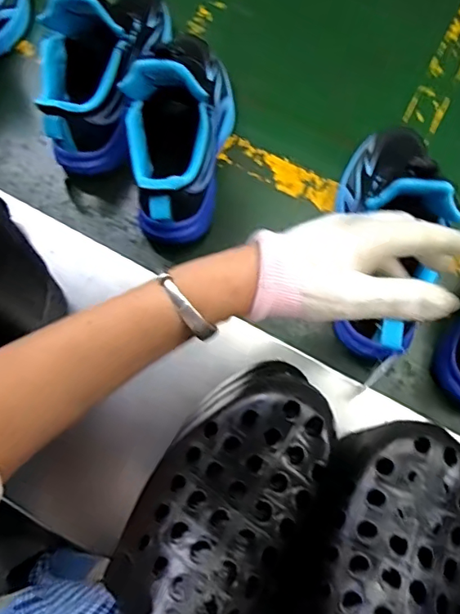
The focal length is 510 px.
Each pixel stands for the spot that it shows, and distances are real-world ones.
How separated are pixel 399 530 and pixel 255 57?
0.588 m

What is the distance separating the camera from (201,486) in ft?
0.924

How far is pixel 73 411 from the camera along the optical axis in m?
0.329

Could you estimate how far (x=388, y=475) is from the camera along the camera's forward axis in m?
0.268

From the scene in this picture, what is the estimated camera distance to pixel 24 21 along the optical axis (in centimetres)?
62.8

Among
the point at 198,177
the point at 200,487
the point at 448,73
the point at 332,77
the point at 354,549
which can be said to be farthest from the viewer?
the point at 332,77

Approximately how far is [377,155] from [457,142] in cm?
13.0

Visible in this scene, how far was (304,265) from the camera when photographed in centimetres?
28.5

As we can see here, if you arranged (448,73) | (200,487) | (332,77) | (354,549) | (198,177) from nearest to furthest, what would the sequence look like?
(354,549) → (200,487) → (198,177) → (448,73) → (332,77)

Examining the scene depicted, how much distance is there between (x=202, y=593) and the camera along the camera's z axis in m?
0.253

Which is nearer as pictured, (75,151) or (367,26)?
(75,151)

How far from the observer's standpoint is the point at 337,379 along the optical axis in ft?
1.831

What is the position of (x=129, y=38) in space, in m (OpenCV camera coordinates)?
(-0.103, -0.279, 0.511)

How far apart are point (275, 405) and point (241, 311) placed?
0.058 meters

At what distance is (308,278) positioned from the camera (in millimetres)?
286

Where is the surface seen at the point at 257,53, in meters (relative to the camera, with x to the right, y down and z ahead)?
(0.037, -0.335, 0.646)

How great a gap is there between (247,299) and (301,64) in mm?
494

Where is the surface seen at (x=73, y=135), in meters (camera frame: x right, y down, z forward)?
(-0.154, -0.171, 0.501)

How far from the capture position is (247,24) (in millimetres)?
636

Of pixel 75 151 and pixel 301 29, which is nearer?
pixel 75 151

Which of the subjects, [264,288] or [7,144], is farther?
[7,144]

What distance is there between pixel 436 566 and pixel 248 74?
1.948ft

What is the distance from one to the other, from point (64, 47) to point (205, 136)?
18.5 cm
